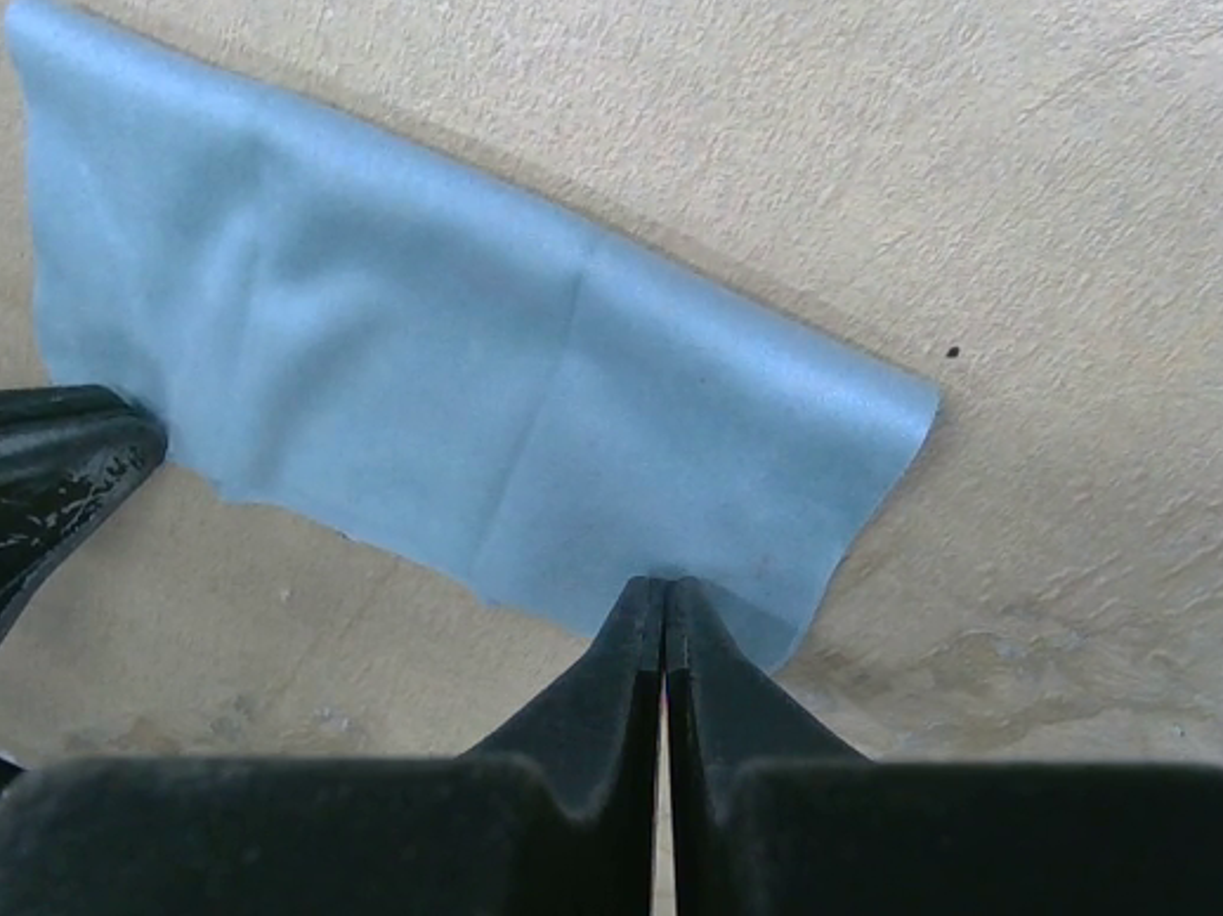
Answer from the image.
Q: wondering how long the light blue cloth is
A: approximately 139 millimetres
